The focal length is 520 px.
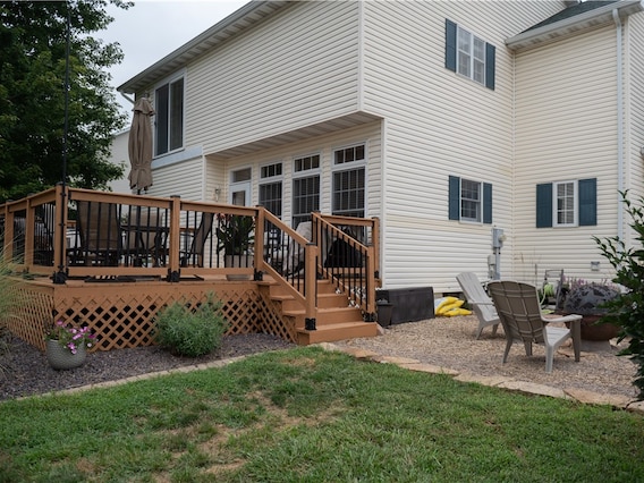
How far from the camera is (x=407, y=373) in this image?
4739mm

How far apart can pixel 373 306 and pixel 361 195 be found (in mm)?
3260

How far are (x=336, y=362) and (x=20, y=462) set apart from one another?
2.82 metres

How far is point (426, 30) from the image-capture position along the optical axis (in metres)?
10.3

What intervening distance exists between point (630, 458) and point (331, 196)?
26.1ft

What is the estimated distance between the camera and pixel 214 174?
13.3 m

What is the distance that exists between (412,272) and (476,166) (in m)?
3.17

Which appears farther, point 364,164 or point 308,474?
point 364,164

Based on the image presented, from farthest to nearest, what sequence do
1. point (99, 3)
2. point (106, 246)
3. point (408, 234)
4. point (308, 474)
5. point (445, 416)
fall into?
point (99, 3)
point (408, 234)
point (106, 246)
point (445, 416)
point (308, 474)

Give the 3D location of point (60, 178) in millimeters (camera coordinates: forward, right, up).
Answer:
(14659, -7334, 1767)

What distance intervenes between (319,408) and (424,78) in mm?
8037

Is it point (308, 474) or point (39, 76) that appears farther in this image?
point (39, 76)

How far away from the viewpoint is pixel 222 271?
677cm

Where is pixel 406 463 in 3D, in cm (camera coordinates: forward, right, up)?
(286, 47, -122)

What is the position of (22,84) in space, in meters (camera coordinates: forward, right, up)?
(12.63, -7.25, 3.79)

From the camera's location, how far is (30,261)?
6795mm

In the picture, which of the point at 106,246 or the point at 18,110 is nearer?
the point at 106,246

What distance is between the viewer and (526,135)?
40.3 ft

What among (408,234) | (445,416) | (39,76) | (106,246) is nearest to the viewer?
(445,416)

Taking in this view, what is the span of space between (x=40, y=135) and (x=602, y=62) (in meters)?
13.5

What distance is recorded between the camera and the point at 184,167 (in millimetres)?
13877

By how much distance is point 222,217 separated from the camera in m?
7.62

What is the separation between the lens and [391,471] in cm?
278
